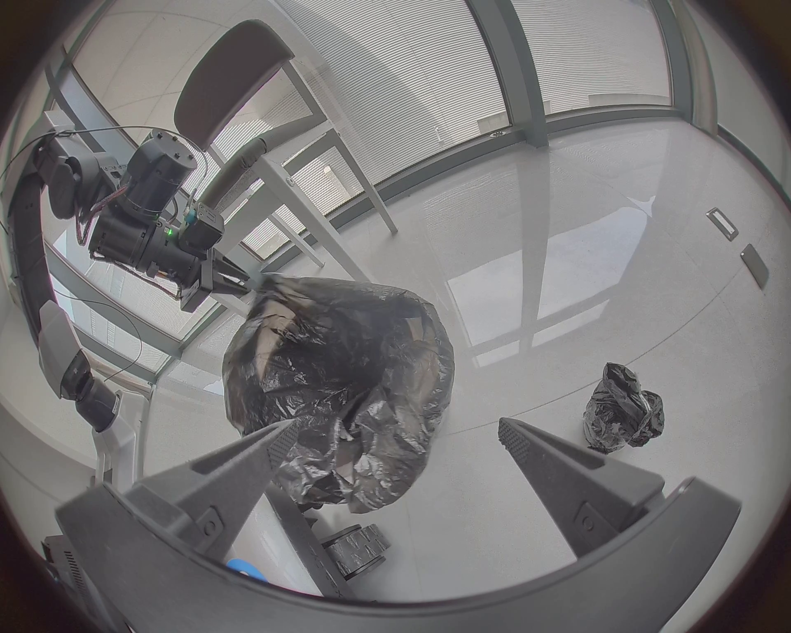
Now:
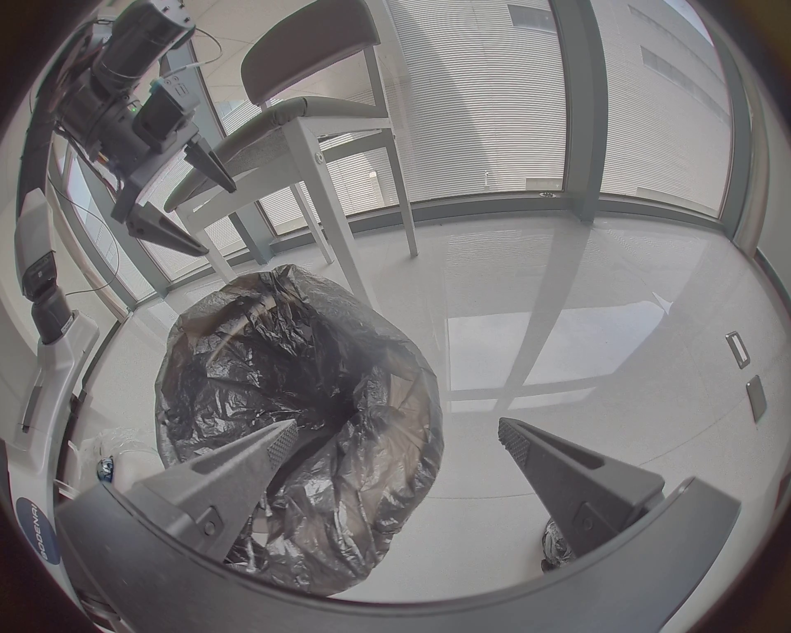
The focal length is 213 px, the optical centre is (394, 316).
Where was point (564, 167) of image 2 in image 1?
[504, 102]
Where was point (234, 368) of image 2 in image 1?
[282, 377]
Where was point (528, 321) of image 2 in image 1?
[521, 258]
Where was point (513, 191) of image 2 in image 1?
[466, 140]
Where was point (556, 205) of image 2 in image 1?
[509, 140]
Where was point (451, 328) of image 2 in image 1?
[453, 288]
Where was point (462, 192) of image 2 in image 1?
[419, 158]
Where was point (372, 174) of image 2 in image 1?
[327, 170]
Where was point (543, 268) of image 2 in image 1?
[517, 204]
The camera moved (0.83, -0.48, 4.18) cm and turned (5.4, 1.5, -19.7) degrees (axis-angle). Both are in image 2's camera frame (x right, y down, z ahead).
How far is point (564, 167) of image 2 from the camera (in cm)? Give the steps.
Same point in image 1: (504, 102)
Lens distortion: too large to triangulate
Depth ~ 62.0 cm
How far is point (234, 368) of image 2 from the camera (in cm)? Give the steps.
Same point in image 1: (282, 377)
Lens distortion: too large to triangulate
Depth ~ 21.1 cm
